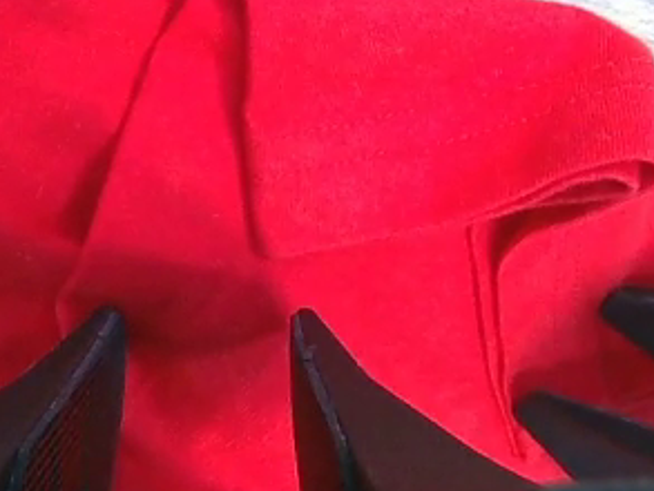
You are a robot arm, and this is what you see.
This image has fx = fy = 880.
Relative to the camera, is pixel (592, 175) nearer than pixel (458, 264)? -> Yes.
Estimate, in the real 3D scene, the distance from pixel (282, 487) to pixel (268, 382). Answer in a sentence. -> I get 2.4 centimeters.
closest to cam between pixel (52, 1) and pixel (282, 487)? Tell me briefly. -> Pixel (52, 1), I think.
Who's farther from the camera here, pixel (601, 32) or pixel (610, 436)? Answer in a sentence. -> Pixel (610, 436) is the farther one.
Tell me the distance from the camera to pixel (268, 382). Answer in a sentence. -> It's 16.1 centimeters away.
